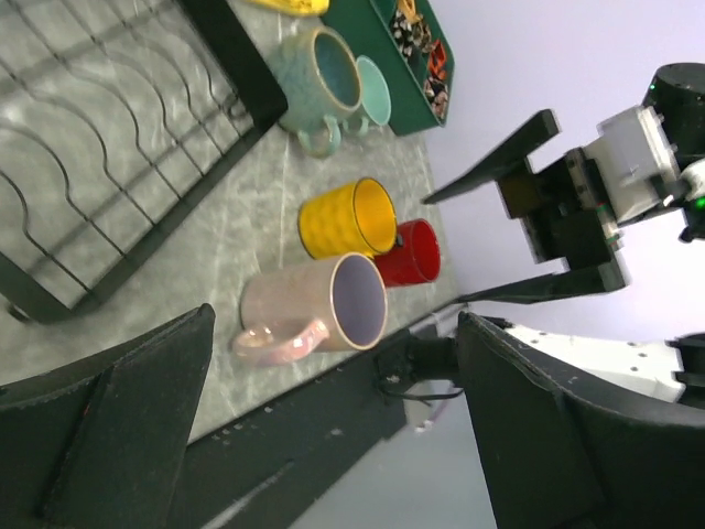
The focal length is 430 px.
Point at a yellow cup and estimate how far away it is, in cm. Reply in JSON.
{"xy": [354, 217], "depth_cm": 45.5}
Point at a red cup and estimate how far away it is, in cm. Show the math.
Position in the image: (412, 263)
Edges: (399, 226), (414, 283)
Span in the image = √((414 − 399)² + (283 − 226)²) = 59 px
True span ≈ 7.7 cm
Depth = focal length × true span ÷ span in the image = 430 × 7.7 ÷ 59 = 56.1 cm
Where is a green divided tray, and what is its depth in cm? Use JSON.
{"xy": [360, 21], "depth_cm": 60.9}
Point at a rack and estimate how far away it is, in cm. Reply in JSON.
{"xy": [136, 101], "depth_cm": 36.3}
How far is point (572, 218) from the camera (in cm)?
32.2
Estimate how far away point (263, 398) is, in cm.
42.4
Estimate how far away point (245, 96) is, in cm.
43.2
